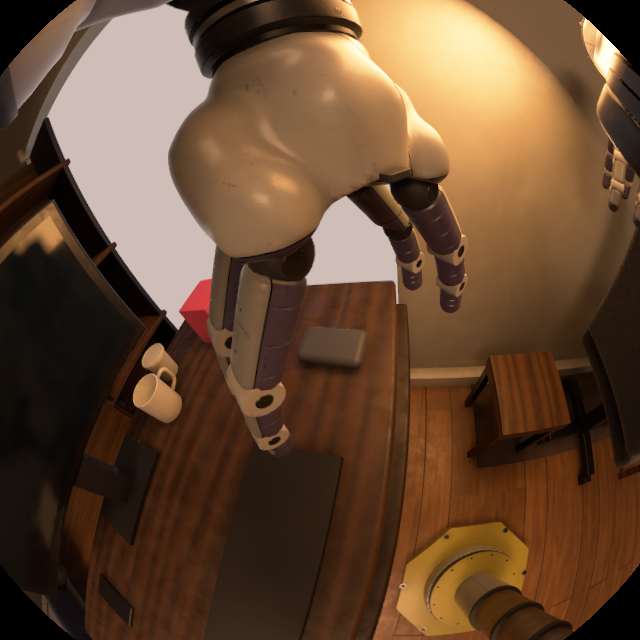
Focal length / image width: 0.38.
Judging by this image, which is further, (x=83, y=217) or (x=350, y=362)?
(x=83, y=217)

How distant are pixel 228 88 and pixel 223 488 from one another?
0.519 meters

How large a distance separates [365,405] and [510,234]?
64.2 cm

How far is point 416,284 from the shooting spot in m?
0.280

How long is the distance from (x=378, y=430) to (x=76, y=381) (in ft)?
1.881

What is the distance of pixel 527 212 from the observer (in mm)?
462

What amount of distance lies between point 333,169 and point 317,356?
0.419 m

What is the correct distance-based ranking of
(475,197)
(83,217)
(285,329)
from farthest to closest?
(83,217) > (475,197) > (285,329)

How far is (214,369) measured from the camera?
557 mm

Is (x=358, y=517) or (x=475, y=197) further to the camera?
(x=475, y=197)

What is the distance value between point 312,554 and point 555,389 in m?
0.908

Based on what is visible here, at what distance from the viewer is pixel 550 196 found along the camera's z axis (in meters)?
0.395

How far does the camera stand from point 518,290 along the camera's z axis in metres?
0.661

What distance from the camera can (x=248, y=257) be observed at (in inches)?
3.33

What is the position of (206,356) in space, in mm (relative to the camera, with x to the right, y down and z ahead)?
(-303, 97, 595)

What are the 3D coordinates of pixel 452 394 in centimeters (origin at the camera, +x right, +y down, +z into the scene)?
(67.5, 38.0, 107.0)

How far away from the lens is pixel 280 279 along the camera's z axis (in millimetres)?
97

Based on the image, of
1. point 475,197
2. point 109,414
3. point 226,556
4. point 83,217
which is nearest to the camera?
point 226,556

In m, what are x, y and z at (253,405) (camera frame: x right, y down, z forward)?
(-0.037, 0.048, 0.126)

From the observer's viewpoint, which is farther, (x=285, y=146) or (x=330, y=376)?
(x=330, y=376)

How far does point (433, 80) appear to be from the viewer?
302 millimetres

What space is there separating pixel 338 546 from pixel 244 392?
338 mm

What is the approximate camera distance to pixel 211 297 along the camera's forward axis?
0.511ft
